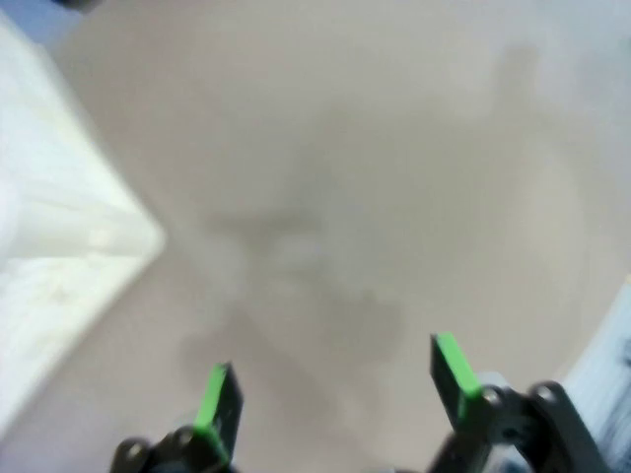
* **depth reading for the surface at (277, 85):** 10.1 inches.
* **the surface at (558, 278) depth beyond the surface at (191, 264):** 1.9 inches.
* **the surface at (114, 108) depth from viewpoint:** 9.4 inches.
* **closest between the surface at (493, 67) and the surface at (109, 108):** The surface at (109, 108).
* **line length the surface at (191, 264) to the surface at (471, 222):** 8.7 inches.
